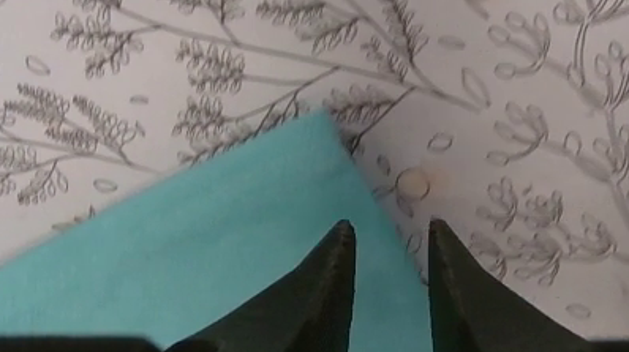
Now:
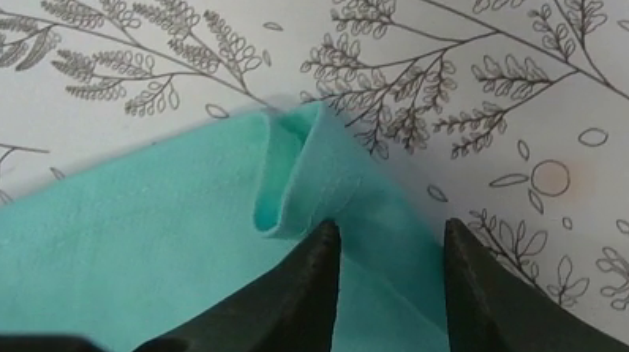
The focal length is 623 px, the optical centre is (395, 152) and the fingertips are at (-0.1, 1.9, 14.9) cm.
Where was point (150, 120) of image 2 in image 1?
[45, 206]
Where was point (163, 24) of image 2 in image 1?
[37, 116]
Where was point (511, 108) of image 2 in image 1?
[364, 131]
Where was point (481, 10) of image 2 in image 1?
[319, 51]
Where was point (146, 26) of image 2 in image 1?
[20, 121]
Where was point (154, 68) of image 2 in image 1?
[37, 158]
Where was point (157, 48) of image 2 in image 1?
[35, 139]
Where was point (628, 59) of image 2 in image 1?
[454, 69]
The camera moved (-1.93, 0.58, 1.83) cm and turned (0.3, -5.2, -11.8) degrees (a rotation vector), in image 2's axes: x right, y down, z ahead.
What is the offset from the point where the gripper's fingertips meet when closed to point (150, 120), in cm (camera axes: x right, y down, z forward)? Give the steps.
Match in image 1: (45, 206)
Lens distortion: small, but there's too little parallax to triangulate reliably
Depth by eye ≈ 16.6 cm
Right of the camera = (x − centre x) × depth / focal length = (150 − 395) × 16.6 / 623 = -6.5 cm
Down from the camera = (y − centre y) × depth / focal length = (120 − 152) × 16.6 / 623 = -0.9 cm
From the fingertips = (right, down, depth) − fingertips = (-6.5, -0.9, 16.6) − (-0.1, 1.9, 14.9) = (-6.4, -2.8, 1.7) cm
If I closed now, would that point be between the fingertips? no
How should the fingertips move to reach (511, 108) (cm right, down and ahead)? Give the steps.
Match in image 1: (364, 131)
Lens distortion: small
Corrected for the turn = (364, 131) rotated by (-0.3, 5.2, 11.8) degrees = (425, 134)
Parallax in x = 425 − 511 = -86 px
Pixels from centre = 425 − 395 = 30 px
Depth = (focal length × move right − pixels from centre × move ahead) / parallax = (623 × (-1.93) − 30 × 1.83) / (-86) = (-1202.39 − 54.9) / (-86) = -1257.29 / (-86) = 14.6 cm
Right of the camera = (x − centre x) × depth / focal length = (511 − 395) × 14.6 / 623 = 2.7 cm
Down from the camera = (y − centre y) × depth / focal length = (108 − 152) × 14.6 / 623 = -1.0 cm
From the fingertips = (right, down, depth) − fingertips = (2.7, -1.0, 14.6) − (-0.1, 1.9, 14.9) = (2.8, -2.9, -0.3) cm
If I closed now, would that point be between the fingertips? no
